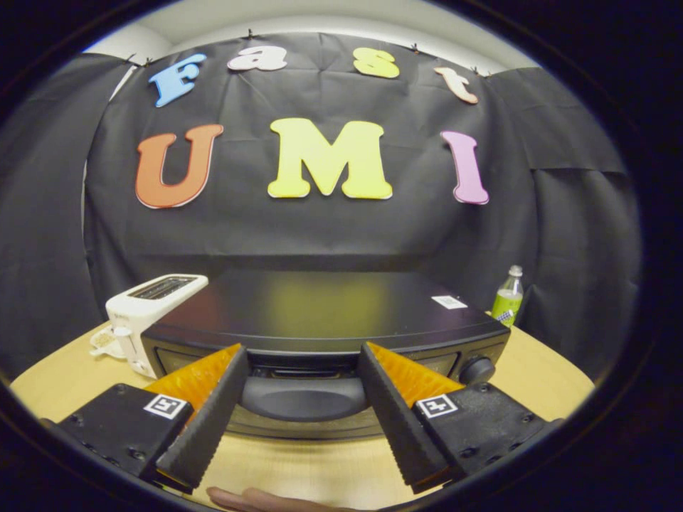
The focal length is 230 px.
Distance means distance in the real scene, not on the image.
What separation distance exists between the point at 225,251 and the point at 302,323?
44.0cm

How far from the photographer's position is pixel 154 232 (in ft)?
1.566

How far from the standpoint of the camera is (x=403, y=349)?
0.146 metres

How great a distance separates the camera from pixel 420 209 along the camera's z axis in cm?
62.2

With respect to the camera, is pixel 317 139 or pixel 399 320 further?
pixel 317 139

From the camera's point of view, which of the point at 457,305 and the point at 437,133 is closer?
the point at 457,305

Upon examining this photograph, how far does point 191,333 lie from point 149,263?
1.796 feet

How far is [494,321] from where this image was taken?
0.178 metres

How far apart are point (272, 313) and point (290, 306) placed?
0.025 meters

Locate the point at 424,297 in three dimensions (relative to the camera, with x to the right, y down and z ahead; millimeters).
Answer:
(97, 54, 249)

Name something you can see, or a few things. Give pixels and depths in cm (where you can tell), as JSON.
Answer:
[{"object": "black toaster oven", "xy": [327, 313], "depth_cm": 20.7}, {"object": "counter", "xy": [527, 369]}, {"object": "door handle", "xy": [302, 399], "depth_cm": 10.7}, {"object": "control knob", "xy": [475, 369], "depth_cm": 14.8}]

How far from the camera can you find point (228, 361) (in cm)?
10.8

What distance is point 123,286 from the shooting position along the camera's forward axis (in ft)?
1.526

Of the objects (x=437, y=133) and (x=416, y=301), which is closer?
(x=416, y=301)

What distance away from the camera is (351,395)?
112 millimetres

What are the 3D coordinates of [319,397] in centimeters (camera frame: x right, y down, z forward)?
(-0.9, 9.5, 10.9)

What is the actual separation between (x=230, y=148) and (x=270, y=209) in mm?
249

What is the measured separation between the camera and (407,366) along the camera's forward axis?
0.361 feet
